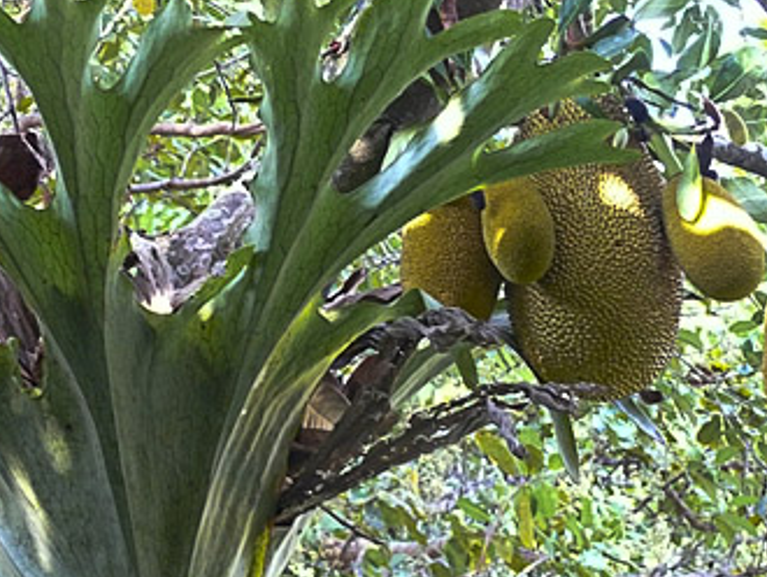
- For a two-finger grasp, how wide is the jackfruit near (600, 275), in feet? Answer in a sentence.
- The breadth of the jackfruit near (600, 275) is about 0.7 ft.
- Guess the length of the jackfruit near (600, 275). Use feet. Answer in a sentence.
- The length of the jackfruit near (600, 275) is about 1.2 ft.
